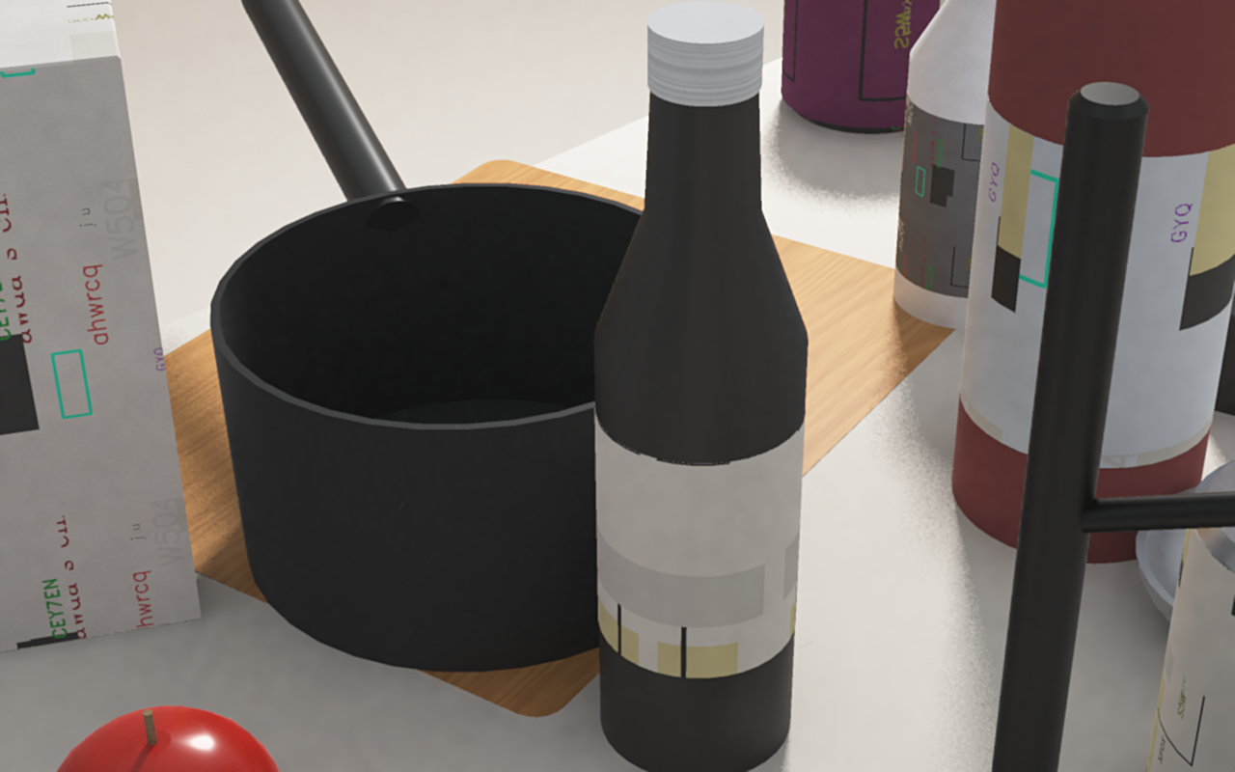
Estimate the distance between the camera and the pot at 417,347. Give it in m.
0.779
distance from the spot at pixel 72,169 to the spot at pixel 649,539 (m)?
0.200
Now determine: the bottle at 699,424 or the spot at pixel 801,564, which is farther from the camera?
spot at pixel 801,564
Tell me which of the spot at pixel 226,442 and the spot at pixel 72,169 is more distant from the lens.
spot at pixel 226,442
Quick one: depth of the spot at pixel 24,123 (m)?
0.582
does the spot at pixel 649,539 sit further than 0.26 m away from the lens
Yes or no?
Yes.
